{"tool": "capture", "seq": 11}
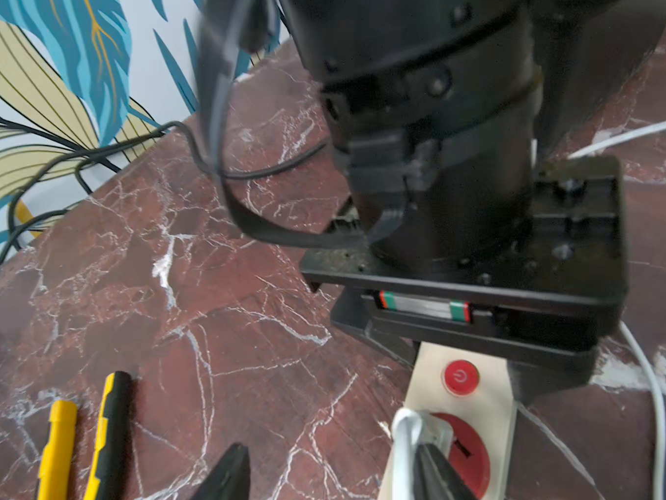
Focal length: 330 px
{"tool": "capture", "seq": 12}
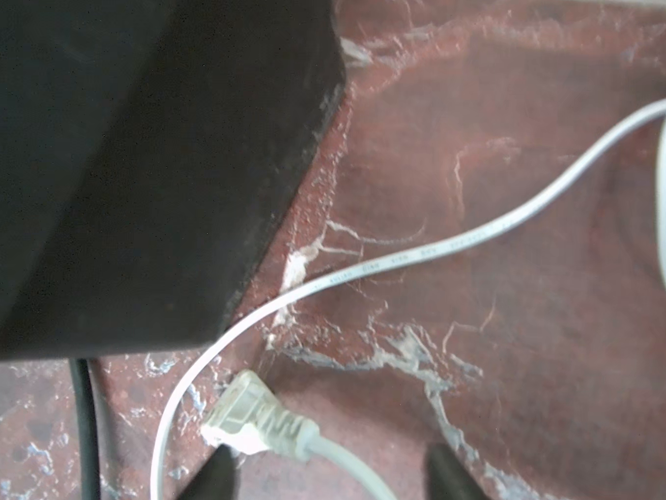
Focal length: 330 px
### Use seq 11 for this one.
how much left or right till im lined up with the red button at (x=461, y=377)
Right 6.1 cm.

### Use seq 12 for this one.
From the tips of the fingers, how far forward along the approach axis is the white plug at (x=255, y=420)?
Approximately 2.0 cm.

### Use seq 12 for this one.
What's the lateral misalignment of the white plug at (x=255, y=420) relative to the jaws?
Left 2.7 cm.

